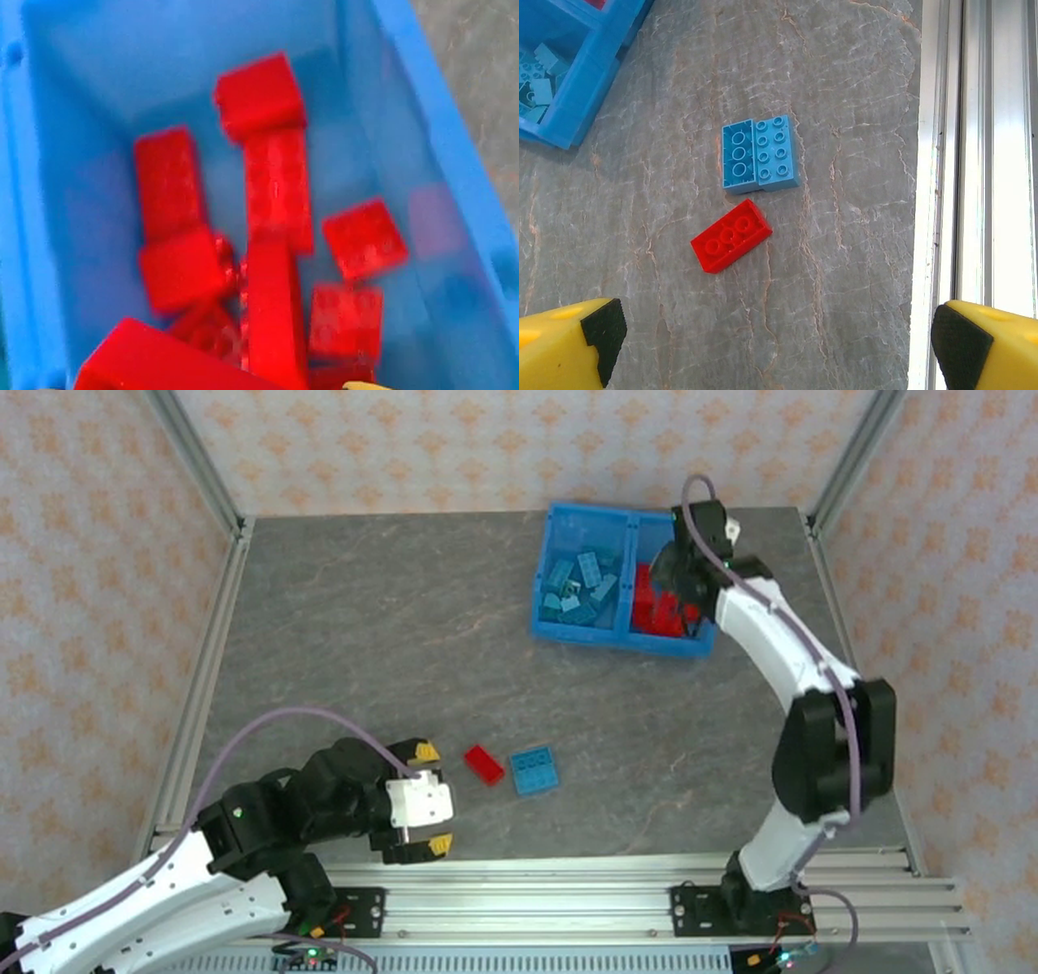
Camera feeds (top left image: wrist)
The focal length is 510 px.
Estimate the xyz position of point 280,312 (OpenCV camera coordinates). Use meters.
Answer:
(0.009, 0.049, 0.215)

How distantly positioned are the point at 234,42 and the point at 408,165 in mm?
115

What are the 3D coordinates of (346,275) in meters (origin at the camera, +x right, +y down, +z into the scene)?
(0.040, 0.038, 0.241)

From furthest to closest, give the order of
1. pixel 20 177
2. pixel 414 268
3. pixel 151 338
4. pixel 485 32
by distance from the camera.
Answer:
1. pixel 485 32
2. pixel 414 268
3. pixel 20 177
4. pixel 151 338

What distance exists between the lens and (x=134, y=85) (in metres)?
0.28

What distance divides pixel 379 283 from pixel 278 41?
132mm

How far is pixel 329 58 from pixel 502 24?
0.09 m

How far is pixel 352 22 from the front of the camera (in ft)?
0.72

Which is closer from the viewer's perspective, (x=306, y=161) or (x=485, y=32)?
(x=306, y=161)

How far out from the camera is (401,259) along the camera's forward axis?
23.9 centimetres

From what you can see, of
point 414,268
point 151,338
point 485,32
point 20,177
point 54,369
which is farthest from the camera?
point 485,32

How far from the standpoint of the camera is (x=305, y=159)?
262 millimetres

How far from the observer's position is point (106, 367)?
0.07 m

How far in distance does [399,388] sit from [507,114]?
5.84 inches

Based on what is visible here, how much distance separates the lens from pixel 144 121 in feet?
0.99

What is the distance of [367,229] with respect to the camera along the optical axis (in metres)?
0.24

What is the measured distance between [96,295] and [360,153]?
154 mm

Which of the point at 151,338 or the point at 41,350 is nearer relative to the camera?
the point at 151,338

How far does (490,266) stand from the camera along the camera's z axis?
0.15 m

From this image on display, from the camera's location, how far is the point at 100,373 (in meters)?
0.07

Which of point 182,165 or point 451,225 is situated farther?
point 182,165

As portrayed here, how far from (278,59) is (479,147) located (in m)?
0.11

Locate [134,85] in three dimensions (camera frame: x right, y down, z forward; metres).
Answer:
(-0.068, -0.060, 0.278)
